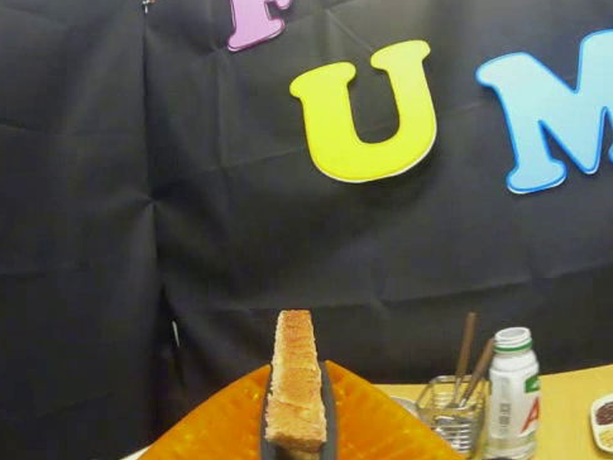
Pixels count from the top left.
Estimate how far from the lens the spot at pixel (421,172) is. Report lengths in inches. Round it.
Roughly 30 in.
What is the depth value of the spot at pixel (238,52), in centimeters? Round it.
97 cm or so.
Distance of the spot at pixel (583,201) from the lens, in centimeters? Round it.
Roughly 62 cm from the viewpoint.
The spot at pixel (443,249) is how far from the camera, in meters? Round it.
Approximately 0.74 m.
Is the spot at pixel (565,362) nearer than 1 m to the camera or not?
yes
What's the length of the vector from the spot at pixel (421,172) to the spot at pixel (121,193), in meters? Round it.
0.71 m or so.
